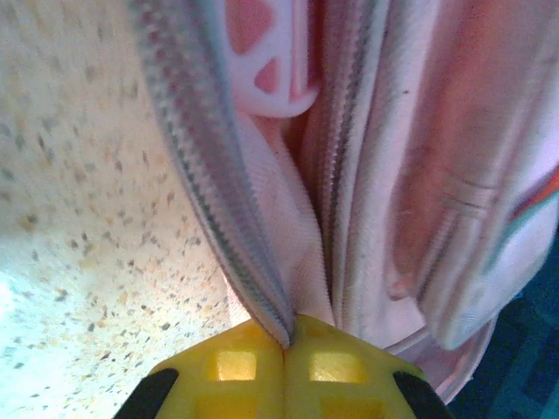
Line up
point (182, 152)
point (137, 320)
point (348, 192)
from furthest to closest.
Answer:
point (137, 320) > point (348, 192) > point (182, 152)

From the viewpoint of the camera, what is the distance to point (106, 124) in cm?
8.4

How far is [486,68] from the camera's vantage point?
7.7 cm

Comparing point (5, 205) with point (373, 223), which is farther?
point (373, 223)

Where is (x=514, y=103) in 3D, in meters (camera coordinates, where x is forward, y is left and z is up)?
(0.076, -0.053, 0.024)

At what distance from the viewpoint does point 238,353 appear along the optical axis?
0.230ft

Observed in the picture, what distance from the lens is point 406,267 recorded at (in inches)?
4.44

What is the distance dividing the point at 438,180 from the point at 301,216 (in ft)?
0.13

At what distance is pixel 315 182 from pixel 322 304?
3.8cm

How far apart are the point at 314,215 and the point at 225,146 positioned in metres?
0.04

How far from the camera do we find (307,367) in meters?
0.07

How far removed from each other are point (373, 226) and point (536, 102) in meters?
0.05

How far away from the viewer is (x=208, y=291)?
142 mm

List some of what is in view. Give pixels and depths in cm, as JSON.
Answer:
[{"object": "student bag", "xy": [419, 175], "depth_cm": 9.8}]

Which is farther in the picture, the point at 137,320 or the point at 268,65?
the point at 137,320

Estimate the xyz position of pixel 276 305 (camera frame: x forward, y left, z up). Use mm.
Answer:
(77, 1, -22)

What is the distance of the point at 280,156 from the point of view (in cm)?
9.1

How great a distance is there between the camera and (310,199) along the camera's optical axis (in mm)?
98
